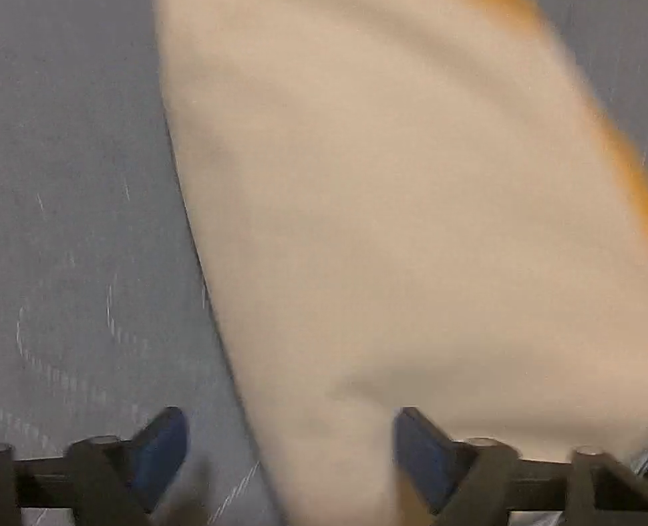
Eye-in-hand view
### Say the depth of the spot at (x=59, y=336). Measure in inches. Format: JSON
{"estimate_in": 9.1}

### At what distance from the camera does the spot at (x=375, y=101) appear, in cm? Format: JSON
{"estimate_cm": 21.2}

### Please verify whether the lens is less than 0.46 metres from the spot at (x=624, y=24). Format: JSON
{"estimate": false}

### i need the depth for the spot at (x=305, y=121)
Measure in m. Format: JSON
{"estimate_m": 0.204}

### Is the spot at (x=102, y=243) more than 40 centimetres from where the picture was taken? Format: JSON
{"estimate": false}

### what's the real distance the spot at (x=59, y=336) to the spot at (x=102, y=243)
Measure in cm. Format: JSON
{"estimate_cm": 6.0}

